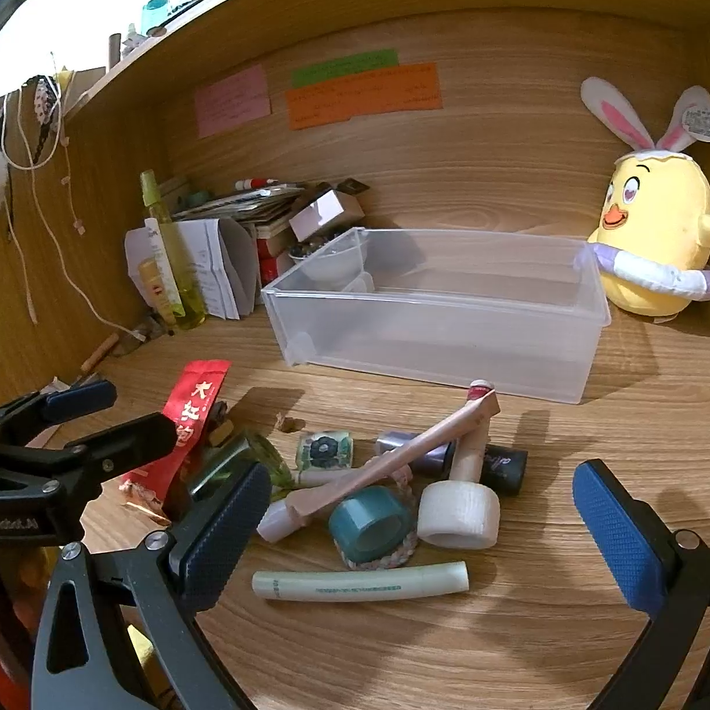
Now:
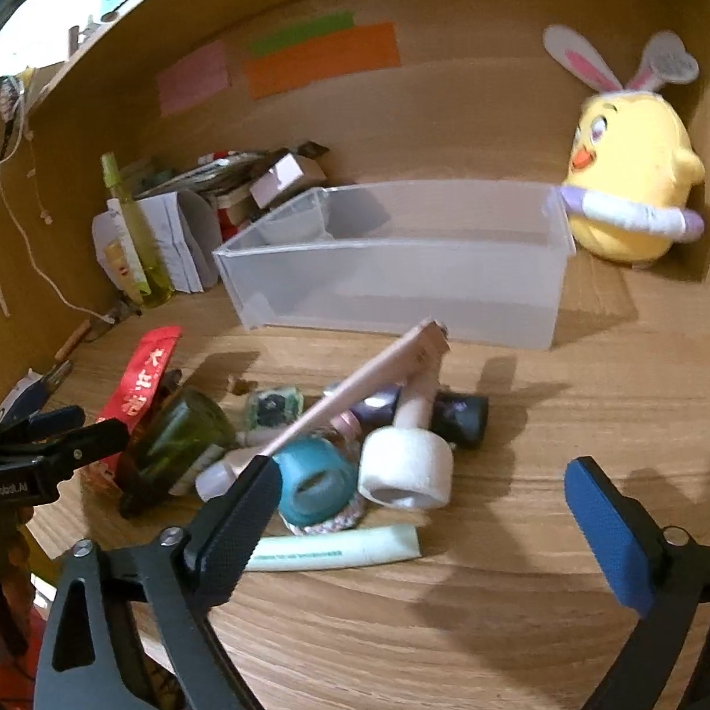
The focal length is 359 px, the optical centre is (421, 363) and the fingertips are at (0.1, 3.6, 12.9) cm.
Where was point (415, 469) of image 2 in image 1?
[468, 517]
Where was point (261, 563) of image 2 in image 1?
[323, 596]
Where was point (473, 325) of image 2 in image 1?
[509, 378]
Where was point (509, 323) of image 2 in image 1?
[543, 377]
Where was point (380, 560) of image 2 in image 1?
[433, 593]
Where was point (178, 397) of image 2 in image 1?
[238, 436]
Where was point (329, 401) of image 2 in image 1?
[394, 458]
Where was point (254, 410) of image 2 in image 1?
[307, 451]
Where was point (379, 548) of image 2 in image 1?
[433, 583]
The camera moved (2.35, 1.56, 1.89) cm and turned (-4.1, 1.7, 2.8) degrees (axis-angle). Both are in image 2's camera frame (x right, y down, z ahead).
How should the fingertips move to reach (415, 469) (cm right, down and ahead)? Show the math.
Match in image 1: (468, 517)
Lens distortion: too large to triangulate
Depth ≈ 13.4 cm
Right of the camera = (x - centre x) · depth / focal length = (415 - 421) · 13.4 / 359 = -0.2 cm
Down from the camera = (y - centre y) · depth / focal length = (469 - 363) · 13.4 / 359 = 4.0 cm
Offset = (right, down, depth) - fingertips = (-0.2, 4.0, 13.4) - (0.1, 3.6, 12.9) = (-0.3, 0.4, 0.5) cm
Is that point where the fingertips would close? yes
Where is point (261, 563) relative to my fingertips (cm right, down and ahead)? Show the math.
Match in image 1: (323, 596)
Lens distortion: too large to triangulate
Depth ≈ 12.7 cm
Right of the camera ≈ -6.9 cm
Down from the camera ≈ 8.7 cm
Offset = (right, down, depth) - fingertips = (-6.9, 8.7, 12.7) - (0.1, 3.6, 12.9) = (-7.0, 5.1, -0.2) cm
Is that point where the fingertips would close? no
